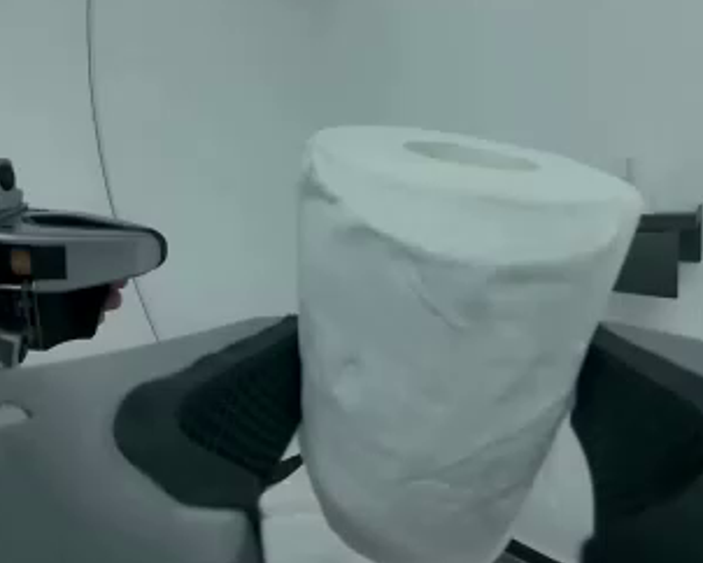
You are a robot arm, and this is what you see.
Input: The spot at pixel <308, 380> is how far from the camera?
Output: 9 cm.
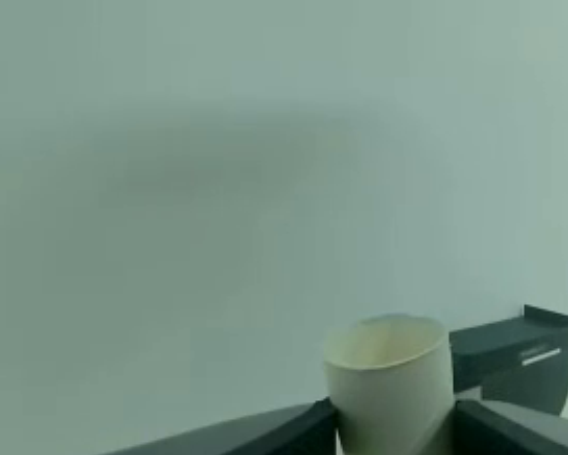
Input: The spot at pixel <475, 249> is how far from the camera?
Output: 32 cm.
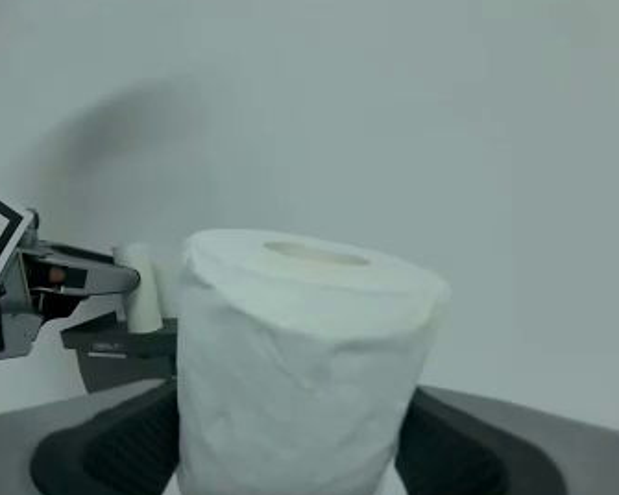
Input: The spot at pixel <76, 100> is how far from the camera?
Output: 32 cm.
